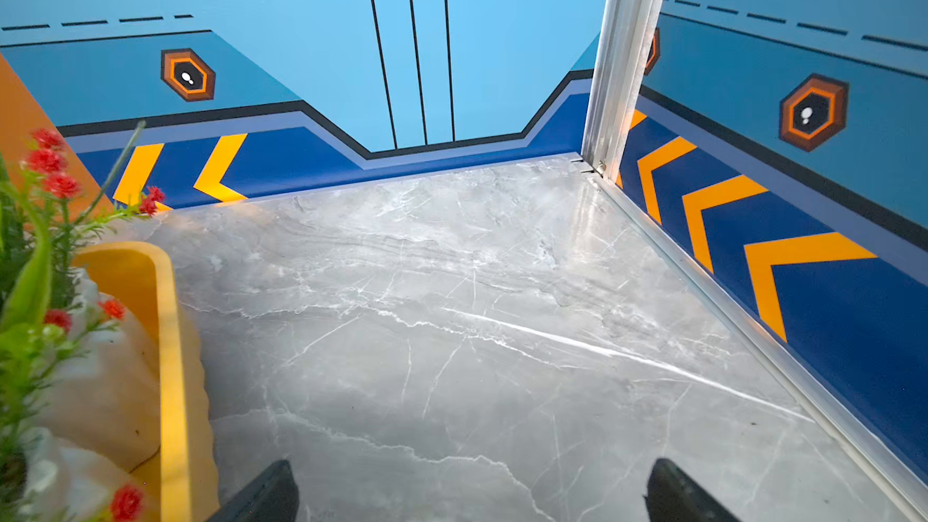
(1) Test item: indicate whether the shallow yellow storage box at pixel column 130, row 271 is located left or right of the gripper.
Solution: Confirmed: left.
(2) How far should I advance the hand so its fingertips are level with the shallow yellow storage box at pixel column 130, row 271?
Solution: Approx. 13.0 cm.
